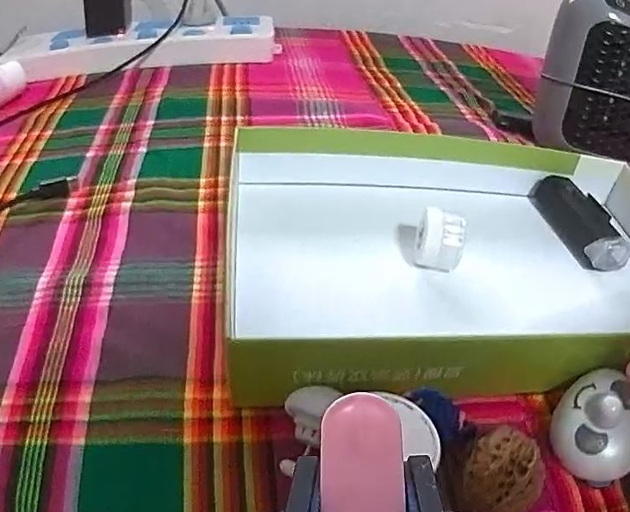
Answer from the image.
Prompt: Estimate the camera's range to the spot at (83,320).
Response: 8.2 inches

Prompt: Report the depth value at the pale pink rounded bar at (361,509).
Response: 3.8 inches

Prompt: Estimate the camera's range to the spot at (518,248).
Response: 10.5 inches

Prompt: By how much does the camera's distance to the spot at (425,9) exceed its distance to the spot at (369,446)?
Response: 19.6 inches

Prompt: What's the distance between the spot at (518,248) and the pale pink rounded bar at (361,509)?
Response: 8.0 inches

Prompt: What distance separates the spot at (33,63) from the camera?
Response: 15.9 inches

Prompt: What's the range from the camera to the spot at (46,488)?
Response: 5.9 inches

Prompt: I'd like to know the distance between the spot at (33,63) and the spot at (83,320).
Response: 12.6 inches

